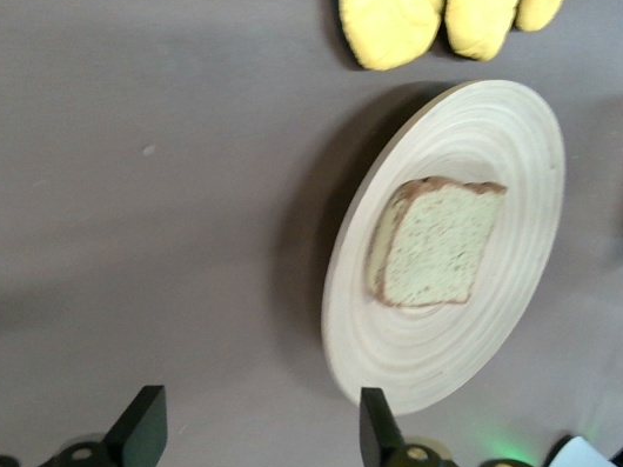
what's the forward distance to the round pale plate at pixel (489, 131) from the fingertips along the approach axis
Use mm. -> 222 millimeters
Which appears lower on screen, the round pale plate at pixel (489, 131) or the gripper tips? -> The gripper tips
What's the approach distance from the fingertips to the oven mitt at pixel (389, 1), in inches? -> 5.7 inches
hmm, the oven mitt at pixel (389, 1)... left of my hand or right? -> Right
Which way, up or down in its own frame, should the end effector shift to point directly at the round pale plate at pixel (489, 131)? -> Up
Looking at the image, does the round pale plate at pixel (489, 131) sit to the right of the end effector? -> Yes
